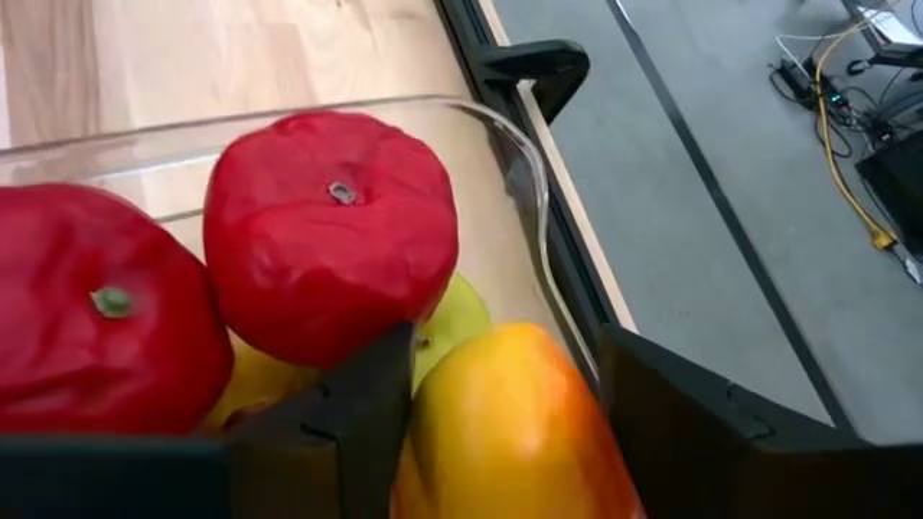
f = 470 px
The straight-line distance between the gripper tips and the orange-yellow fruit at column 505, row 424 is 2.6 cm.
